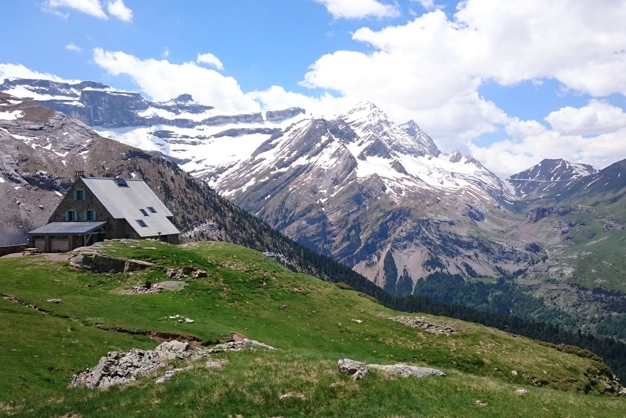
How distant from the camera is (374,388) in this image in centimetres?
2612

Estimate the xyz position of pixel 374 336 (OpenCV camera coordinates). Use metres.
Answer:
(6.72, 13.93, 48.03)

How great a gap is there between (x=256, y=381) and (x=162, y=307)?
74.1 feet

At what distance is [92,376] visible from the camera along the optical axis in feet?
90.5

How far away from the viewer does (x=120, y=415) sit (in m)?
21.6

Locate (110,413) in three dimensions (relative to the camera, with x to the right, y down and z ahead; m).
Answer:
(-10.07, 10.16, 21.86)

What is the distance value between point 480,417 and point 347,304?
34.3m

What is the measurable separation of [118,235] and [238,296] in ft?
97.2

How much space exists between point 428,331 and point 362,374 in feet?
85.8

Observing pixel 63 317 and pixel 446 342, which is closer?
pixel 63 317

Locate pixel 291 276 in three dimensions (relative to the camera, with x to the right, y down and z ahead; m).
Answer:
(-3.02, 9.65, 62.97)

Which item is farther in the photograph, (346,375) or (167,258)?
(167,258)

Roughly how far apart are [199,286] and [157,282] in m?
4.82

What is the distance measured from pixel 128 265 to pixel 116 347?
2108cm

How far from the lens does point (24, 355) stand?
29.8 meters

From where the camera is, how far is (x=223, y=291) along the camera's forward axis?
5241 cm

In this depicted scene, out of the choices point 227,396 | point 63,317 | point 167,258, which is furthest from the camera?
point 167,258

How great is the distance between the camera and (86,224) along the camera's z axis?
69500 millimetres

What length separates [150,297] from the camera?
46938 millimetres

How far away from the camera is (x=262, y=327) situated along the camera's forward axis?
148 ft

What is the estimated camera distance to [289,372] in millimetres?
27469

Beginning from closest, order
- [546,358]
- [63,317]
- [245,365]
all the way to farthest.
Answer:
[245,365]
[63,317]
[546,358]
